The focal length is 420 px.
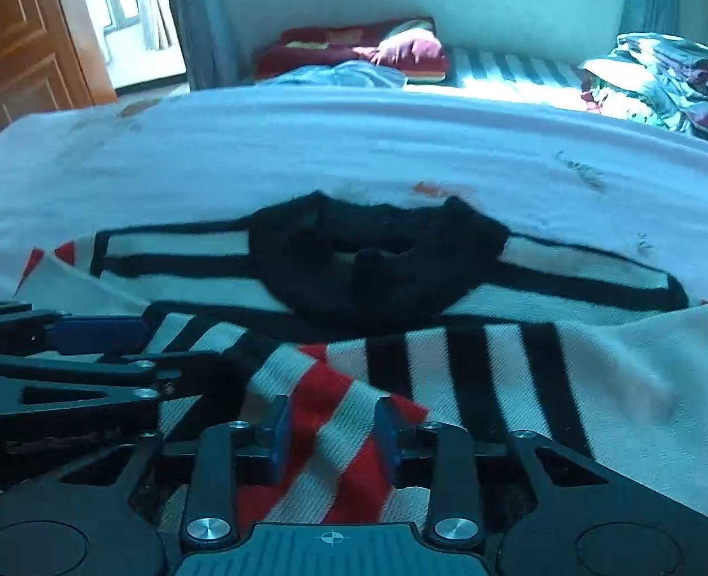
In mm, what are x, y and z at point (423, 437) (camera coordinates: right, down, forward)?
(16, 34, 92)

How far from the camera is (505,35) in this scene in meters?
1.432

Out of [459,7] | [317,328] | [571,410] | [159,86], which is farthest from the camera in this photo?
[159,86]

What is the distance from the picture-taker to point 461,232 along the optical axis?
0.816 feet

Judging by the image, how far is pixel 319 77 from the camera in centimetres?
73.6

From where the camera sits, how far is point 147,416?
10.9 cm

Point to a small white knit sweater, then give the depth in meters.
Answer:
(632, 389), 0.164 meters

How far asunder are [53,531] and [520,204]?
0.994 feet

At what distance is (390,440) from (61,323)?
0.162m

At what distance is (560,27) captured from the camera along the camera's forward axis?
4.408 ft

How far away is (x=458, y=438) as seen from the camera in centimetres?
8.6

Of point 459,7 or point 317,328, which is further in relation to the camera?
point 459,7

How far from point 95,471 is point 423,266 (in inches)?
7.82

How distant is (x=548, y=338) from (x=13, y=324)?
0.247 m

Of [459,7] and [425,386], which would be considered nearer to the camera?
[425,386]

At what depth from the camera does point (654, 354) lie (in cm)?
17.5

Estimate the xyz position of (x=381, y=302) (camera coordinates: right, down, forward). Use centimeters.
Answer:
(1.5, 0.8, 22.2)

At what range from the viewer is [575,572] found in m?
0.042

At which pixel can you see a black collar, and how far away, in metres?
[379, 264], 0.237 metres

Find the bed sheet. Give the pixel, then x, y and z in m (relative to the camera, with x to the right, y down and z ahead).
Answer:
[277, 141], at (-0.069, -0.134, 0.365)
